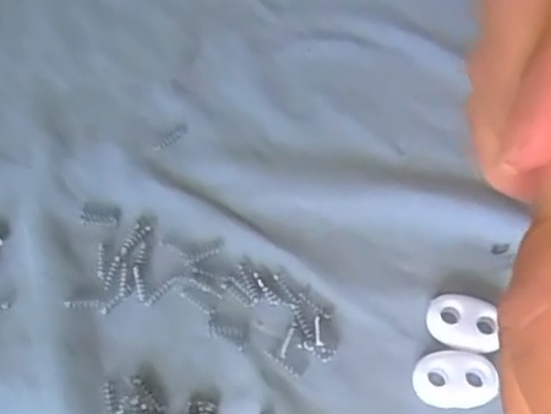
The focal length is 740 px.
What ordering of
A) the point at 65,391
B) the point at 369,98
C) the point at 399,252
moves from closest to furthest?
the point at 65,391
the point at 399,252
the point at 369,98

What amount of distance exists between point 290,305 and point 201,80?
0.302 feet

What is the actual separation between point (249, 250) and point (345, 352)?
0.043m

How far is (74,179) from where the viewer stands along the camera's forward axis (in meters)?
0.239

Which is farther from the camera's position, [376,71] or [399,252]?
[376,71]

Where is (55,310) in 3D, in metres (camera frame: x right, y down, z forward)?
(-0.064, 0.030, 0.214)

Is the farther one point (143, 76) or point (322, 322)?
point (143, 76)

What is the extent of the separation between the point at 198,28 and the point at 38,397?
0.142 meters

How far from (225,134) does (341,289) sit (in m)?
0.068

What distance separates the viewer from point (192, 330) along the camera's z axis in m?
0.214

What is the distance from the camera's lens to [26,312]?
216 millimetres

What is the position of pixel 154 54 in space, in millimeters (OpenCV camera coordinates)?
(-44, -55, 268)

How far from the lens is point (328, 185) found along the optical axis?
236 millimetres

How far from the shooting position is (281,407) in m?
0.201

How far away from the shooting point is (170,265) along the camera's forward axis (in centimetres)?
22.3

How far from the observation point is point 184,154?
24.5 centimetres

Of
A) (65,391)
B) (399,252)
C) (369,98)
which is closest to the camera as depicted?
(65,391)

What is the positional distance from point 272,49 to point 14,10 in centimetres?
10.2

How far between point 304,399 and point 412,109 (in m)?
0.106

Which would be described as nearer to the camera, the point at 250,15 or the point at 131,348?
the point at 131,348

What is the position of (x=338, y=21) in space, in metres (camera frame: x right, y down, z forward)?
(0.023, -0.068, 0.273)

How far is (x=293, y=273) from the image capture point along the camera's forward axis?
0.221 meters

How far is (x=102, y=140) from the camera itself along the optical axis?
24.8cm
